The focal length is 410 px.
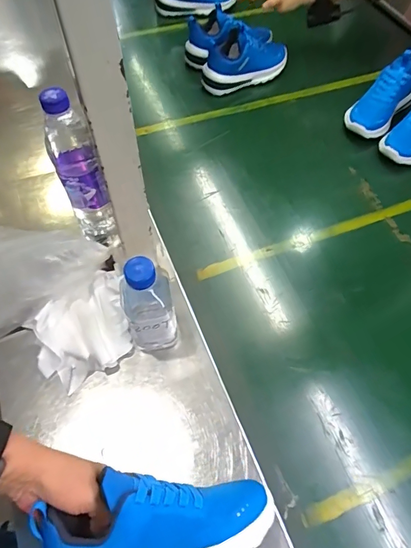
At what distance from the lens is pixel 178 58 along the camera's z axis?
90.8 cm

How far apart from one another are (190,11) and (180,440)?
0.905m

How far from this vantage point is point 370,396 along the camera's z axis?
0.532 metres

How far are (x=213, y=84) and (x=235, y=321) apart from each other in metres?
0.511

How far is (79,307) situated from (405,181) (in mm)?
604

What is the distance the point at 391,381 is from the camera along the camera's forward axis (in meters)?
0.545

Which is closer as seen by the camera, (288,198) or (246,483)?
(246,483)

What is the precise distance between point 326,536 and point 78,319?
391 mm

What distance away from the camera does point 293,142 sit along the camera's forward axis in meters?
0.785

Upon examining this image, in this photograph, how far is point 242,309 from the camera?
0.595 metres

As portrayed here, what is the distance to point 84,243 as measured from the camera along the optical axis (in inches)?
21.22

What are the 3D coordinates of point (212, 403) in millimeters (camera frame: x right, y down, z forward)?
(9, 161, 505)

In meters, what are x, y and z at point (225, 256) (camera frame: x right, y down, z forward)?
(0.032, -0.028, 0.642)

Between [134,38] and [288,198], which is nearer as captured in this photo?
[288,198]

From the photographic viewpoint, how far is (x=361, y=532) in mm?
452

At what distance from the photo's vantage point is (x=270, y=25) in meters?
0.897

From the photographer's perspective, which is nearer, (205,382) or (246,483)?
(246,483)

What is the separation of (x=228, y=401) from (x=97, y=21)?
415 mm

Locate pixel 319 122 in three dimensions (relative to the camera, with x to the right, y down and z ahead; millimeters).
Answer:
(227, -301, 807)

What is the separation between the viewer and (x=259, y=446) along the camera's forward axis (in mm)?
497

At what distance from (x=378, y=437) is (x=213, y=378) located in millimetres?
218

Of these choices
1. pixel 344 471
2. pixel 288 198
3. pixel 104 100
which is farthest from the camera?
pixel 288 198

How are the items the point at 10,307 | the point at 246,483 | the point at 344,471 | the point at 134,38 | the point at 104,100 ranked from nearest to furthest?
the point at 104,100 < the point at 246,483 < the point at 344,471 < the point at 10,307 < the point at 134,38
